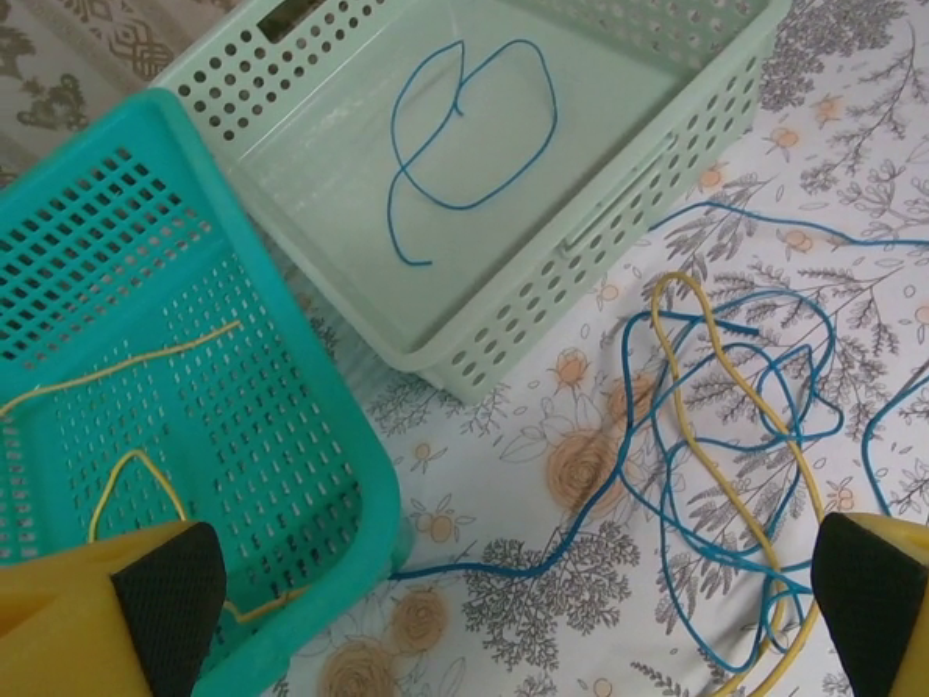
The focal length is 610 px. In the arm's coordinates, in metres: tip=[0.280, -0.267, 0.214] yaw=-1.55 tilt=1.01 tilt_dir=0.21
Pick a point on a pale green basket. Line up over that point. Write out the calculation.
Pale green basket: at (653, 39)
Going straight down, the gripper lands at: (653, 625)
Gap right in the image ≈ 0.047 m
Gap up in the image ≈ 0.317 m
Image right, in the arm's axes = (cos(yaw), sin(yaw)) = (cos(-1.55), sin(-1.55)) = (0.021, -1.000)
Image up, in the arm's axes = (-sin(yaw), cos(yaw)) = (1.000, 0.021)
Move = gap right * image right + gap up * image up = 0.047 * (0.021, -1.000) + 0.317 * (1.000, 0.021) = (0.318, -0.040) m
Goal = tip + move = (0.280, -0.267) + (0.318, -0.040) = (0.598, -0.307) m
Length of the move = sqrt(0.318^2 + (-0.040)^2) = 0.321 m
Lined up to begin with (within 0.02 m)? 0.321 >= 0.02, so no
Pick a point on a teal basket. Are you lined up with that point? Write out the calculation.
Teal basket: at (133, 255)
Going straight down, the gripper lands at: (653, 625)
Gap right in the image ≈ -0.322 m
Gap up in the image ≈ 0.240 m
Image right, in the arm's axes = (cos(yaw), sin(yaw)) = (cos(-1.55), sin(-1.55)) = (0.021, -1.000)
Image up, in the arm's axes = (-sin(yaw), cos(yaw)) = (1.000, 0.021)
Move = gap right * image right + gap up * image up = -0.322 * (0.021, -1.000) + 0.240 * (1.000, 0.021) = (0.233, 0.327) m
Goal = tip + move = (0.280, -0.267) + (0.233, 0.327) = (0.513, 0.060) m
Length of the move = sqrt(0.233^2 + 0.327^2) = 0.402 m
Lined up (within 0.02 m)? 0.402 >= 0.02, so no
